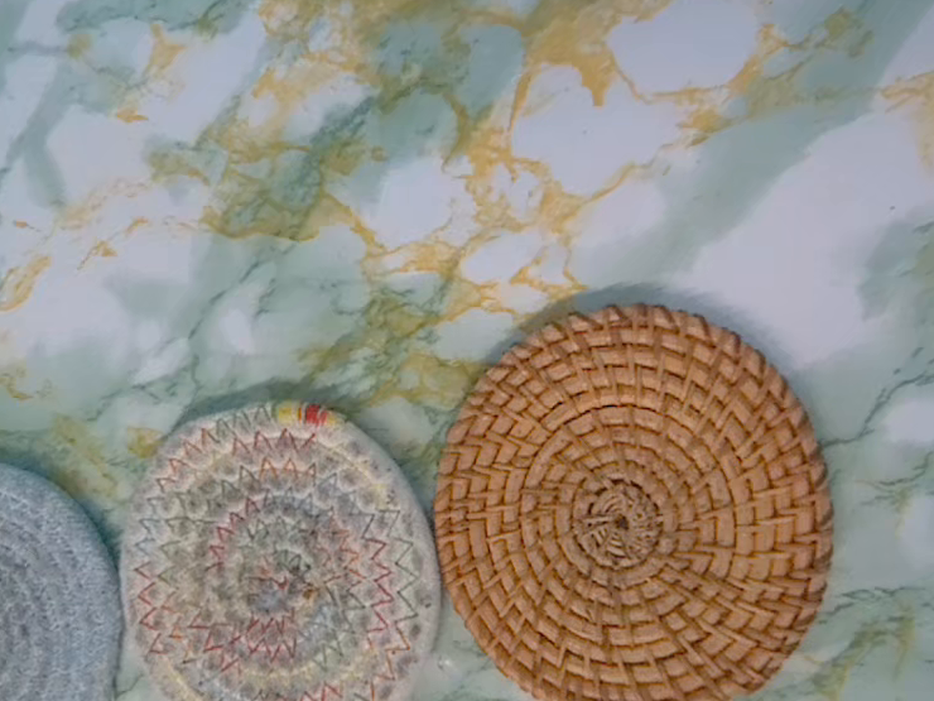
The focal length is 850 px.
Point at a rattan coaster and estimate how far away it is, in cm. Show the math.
Pixel: (635, 507)
Edge pixels: (441, 557), (825, 475)
Size in pixels = sqrt((825 - 441)^2 + (557 - 475)^2) = 393 px
Actual size ≈ 10.1 cm
Distance = focal length * actual size / size in pixels = 850 * 10.1 / 393 = 21.8 cm
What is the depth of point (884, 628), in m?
0.219
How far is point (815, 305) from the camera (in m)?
0.221
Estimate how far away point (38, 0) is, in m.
0.278
